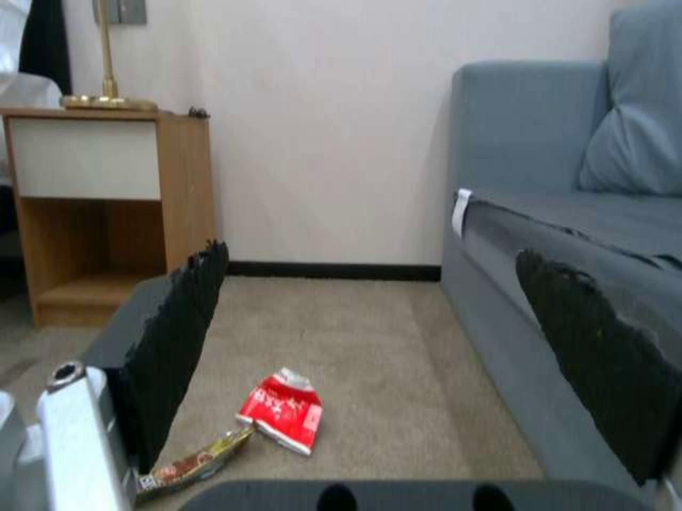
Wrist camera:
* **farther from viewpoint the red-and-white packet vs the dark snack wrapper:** the red-and-white packet
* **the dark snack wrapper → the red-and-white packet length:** 6 inches
